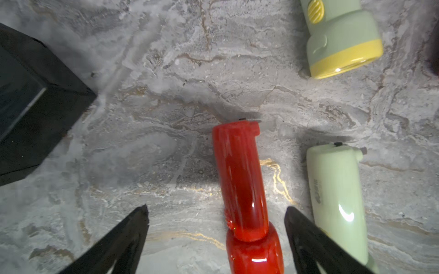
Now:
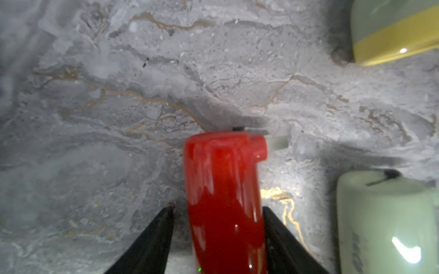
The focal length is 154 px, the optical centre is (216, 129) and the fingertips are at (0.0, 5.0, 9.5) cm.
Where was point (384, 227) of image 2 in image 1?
[328, 171]
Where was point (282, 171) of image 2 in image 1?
[271, 147]
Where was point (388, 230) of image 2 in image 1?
[331, 172]
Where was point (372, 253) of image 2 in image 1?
[324, 187]
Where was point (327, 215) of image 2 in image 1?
[303, 176]
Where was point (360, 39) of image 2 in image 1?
[311, 64]
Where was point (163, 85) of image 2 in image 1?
[195, 95]
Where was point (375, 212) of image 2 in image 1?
[324, 163]
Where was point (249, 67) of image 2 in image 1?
[247, 82]
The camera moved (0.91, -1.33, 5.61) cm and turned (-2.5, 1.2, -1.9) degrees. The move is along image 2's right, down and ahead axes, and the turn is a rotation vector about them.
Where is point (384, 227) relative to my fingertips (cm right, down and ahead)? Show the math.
Same point in image 1: (328, 171)
Lens distortion: small
Without the rotation = (328, 171) rotated by (2.5, -1.2, 1.9) degrees = (321, 167)
Parallax in x = 321 − 384 = -63 px
Pixels from centre = 321 − 216 = 105 px
Depth = (focal length × move right − pixels from centre × move ahead) ÷ parallax = (154 × 0.91 − 105 × 5.61) ÷ (-63) = (140.14 − 589.05) ÷ (-63) = -448.91 ÷ (-63) = 7.1 cm
Right of the camera ≈ 7.8 cm
Down from the camera ≈ 4.3 cm
From the fingertips = (right, down, depth) − fingertips = (7.8, 4.3, 7.1) − (0.0, 5.0, 9.5) = (7.8, -0.7, -2.4) cm
Between the fingers? no
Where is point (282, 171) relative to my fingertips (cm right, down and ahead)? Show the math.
Same point in image 1: (271, 147)
Lens distortion: small
Without the rotation = (271, 147) rotated by (2.5, -1.2, 1.9) degrees = (267, 142)
Parallax in y = 142 − 171 = -29 px
Pixels from centre = 142 − 129 = 13 px
Depth = (focal length × move down − pixels from centre × move ahead) ÷ parallax = (154 × (-1.33) − 13 × 5.61) ÷ (-29) = (-204.82 − 72.93) ÷ (-29) = -277.75 ÷ (-29) = 9.6 cm
Right of the camera = (x − centre x) × depth ÷ focal length = (282 − 216) × 9.6 ÷ 154 = 4.1 cm
Down from the camera = (y − centre y) × depth ÷ focal length = (171 − 129) × 9.6 ÷ 154 = 2.6 cm
From the fingertips = (right, down, depth) − fingertips = (4.1, 2.6, 9.6) − (0.0, 5.0, 9.5) = (4.1, -2.4, 0.1) cm
Between the fingers? no
